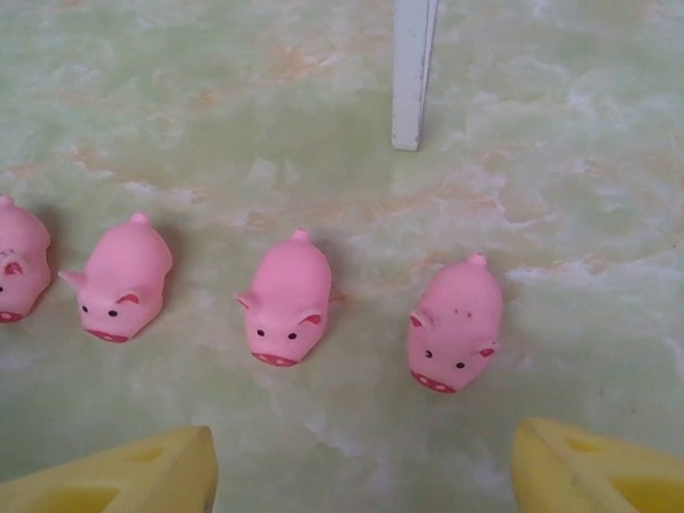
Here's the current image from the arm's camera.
Prompt: I need to know which of pixel (494, 153) and pixel (621, 305) is farther from the camera.
Response: pixel (494, 153)

Prompt: What's the depth to pixel (55, 435) (mm)? Just the number.
Response: 203

Prompt: I'd like to know how much farther pixel (624, 54) is than pixel (261, 495) from where the camera is. Answer in mm. Just the number.
Response: 80

Prompt: Give me the range from the camera to pixel (681, 71). Answer in mm. Just the number.
Response: 262

Prompt: What's the range from the camera to pixel (360, 25) (mm)? Just the number.
Response: 289

